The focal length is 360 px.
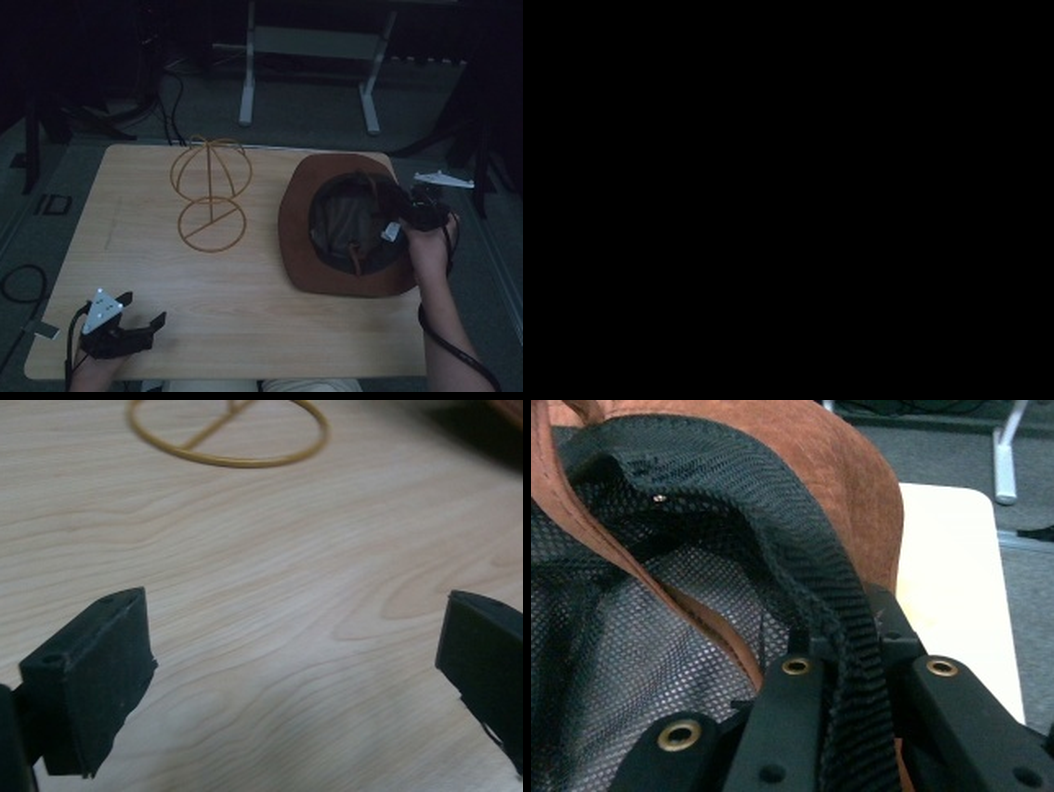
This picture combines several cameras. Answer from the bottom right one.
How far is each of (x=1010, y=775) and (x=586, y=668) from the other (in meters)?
0.153

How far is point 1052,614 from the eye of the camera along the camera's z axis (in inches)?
38.32

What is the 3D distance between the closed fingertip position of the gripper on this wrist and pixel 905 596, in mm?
210

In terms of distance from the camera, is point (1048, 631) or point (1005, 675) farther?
point (1048, 631)

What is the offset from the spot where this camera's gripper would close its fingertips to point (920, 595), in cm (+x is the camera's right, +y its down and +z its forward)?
(9.7, -0.7, 19.2)

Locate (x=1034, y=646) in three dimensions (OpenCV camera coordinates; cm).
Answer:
(66.1, 13.6, 92.4)

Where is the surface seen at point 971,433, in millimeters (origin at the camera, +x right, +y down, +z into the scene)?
(811, -736, 1551)

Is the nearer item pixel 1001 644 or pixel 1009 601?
pixel 1001 644

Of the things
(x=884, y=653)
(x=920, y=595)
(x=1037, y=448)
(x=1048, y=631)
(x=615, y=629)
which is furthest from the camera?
(x=1037, y=448)

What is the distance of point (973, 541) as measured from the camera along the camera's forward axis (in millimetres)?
335

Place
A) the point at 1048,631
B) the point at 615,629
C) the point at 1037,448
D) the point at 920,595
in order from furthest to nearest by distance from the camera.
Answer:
the point at 1037,448
the point at 1048,631
the point at 920,595
the point at 615,629

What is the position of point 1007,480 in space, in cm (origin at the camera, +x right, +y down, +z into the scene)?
(81.7, -43.8, 129.5)

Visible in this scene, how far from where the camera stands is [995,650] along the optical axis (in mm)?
265

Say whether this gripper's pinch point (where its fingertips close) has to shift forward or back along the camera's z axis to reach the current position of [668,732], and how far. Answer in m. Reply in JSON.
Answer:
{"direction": "back", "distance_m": 0.051}

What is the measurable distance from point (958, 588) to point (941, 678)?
0.862 feet

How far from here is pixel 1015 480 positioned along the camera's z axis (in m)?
1.348

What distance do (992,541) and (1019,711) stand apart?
0.556ft

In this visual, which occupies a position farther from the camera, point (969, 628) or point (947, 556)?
point (947, 556)

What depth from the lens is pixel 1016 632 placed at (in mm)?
951

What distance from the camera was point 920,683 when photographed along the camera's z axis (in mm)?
68

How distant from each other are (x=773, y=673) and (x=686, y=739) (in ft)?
0.065

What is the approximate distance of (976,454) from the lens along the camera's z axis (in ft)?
4.768

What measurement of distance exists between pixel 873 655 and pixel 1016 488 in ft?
5.135

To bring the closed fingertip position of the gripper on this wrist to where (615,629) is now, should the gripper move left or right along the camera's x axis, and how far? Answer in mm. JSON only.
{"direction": "left", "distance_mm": 90}

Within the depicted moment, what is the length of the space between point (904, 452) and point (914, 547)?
1.339m

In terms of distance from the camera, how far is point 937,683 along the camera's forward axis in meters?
0.067

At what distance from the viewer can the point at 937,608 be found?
0.293 metres
